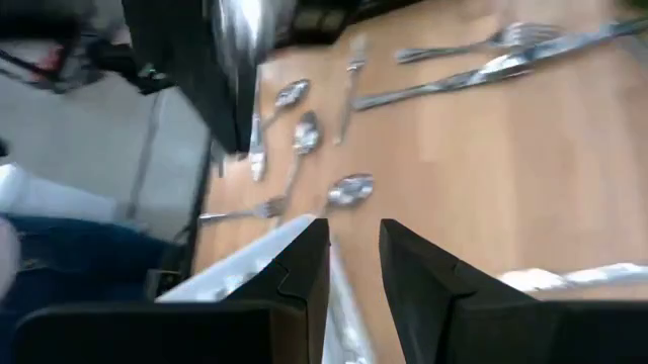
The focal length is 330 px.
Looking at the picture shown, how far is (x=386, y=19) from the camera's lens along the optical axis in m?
0.50

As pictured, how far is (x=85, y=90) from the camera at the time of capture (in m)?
3.28

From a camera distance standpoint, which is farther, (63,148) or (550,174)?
(63,148)

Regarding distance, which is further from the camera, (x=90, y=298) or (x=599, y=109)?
(x=90, y=298)

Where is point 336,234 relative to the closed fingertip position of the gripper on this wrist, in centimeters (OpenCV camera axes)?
(0.8, 5.1, 32.3)

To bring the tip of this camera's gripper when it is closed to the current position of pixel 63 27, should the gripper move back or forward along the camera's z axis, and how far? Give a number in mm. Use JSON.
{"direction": "forward", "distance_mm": 57}

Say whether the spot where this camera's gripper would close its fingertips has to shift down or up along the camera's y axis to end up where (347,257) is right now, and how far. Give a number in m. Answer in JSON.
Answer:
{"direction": "down", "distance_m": 0.078}

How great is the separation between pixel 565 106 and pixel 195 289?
0.52 metres

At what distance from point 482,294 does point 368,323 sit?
0.35 metres

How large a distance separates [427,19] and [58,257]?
33.49 inches

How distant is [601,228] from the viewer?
29.7 cm

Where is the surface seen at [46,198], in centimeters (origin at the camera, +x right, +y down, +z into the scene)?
(-167.3, 10.9, 197.3)

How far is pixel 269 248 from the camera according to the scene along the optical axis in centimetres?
43.8

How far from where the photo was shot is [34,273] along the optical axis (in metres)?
0.64

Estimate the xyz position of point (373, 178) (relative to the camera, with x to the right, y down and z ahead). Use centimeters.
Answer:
(6.6, -0.3, 42.9)

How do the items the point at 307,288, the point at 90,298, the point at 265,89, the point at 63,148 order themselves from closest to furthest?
the point at 307,288, the point at 265,89, the point at 90,298, the point at 63,148

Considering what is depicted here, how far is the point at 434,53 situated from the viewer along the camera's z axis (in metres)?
0.44

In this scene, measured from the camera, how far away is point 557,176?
32.6 centimetres

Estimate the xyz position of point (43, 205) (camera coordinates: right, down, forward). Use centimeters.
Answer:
(-165.9, 14.9, 193.6)

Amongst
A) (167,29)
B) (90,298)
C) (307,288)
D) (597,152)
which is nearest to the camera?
(307,288)

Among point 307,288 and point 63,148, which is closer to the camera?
point 307,288

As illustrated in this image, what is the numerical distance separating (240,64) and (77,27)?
97mm

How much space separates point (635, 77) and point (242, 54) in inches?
15.06

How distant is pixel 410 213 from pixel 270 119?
0.958 ft

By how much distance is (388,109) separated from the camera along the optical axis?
44.9 centimetres

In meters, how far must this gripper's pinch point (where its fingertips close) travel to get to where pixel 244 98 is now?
0.09

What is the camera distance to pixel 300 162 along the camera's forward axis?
19.63 inches
